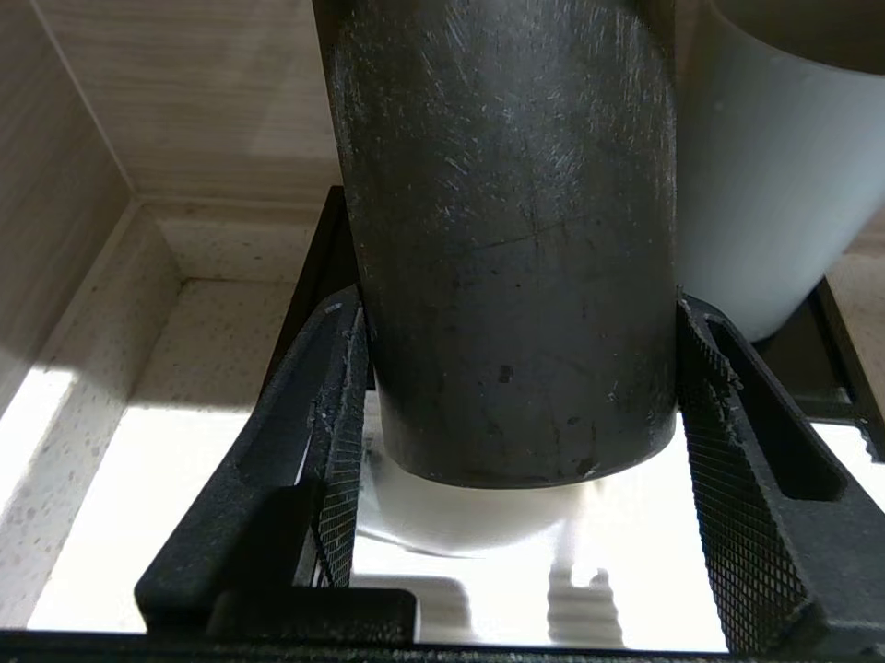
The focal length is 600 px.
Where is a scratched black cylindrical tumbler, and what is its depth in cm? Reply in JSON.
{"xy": [513, 231], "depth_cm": 8.7}
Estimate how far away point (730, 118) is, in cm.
15.9
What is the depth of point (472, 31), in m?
0.081
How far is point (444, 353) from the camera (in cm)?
9.6
